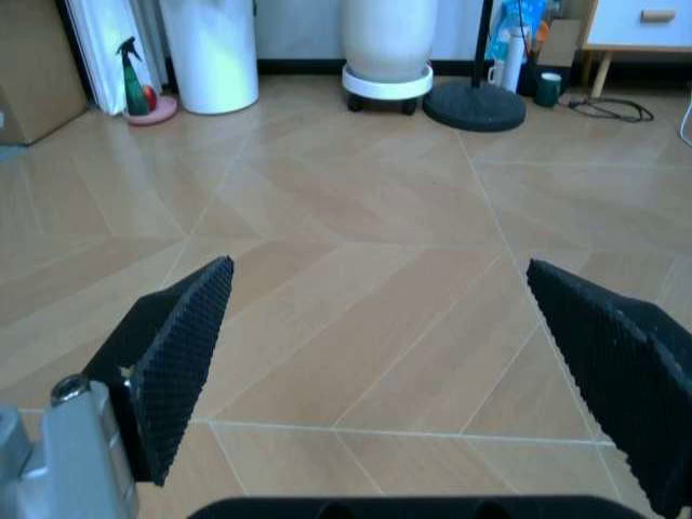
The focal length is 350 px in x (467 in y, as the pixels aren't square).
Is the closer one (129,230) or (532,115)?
(129,230)

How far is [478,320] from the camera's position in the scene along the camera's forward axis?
720mm

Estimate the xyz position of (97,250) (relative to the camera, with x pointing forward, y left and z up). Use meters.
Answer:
(0.882, 0.627, 0.020)

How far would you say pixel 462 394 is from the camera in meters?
0.609

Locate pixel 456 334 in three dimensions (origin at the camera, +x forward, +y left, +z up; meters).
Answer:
(0.697, -0.228, -0.111)

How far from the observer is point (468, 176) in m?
1.132

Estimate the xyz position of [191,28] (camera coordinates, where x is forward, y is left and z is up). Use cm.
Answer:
(135.9, 59.3, 68.3)

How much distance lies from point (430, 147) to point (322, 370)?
86.4cm

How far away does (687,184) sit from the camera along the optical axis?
3.587ft

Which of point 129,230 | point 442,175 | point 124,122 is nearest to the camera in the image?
point 129,230

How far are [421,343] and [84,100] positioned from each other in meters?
1.697

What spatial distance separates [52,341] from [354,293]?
24.12 inches

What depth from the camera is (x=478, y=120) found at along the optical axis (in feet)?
4.452

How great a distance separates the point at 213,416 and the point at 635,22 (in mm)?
1940

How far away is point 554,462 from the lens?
53.2 centimetres

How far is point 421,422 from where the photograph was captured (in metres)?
0.575

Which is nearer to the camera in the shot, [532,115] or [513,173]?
[513,173]

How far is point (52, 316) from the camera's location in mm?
731

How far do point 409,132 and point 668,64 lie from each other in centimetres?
149.4

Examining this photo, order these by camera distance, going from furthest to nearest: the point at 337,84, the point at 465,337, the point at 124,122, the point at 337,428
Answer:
the point at 337,84
the point at 124,122
the point at 465,337
the point at 337,428

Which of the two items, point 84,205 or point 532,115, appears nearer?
point 84,205

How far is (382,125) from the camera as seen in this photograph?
55.79 inches

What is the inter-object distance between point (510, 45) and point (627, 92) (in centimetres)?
63.3
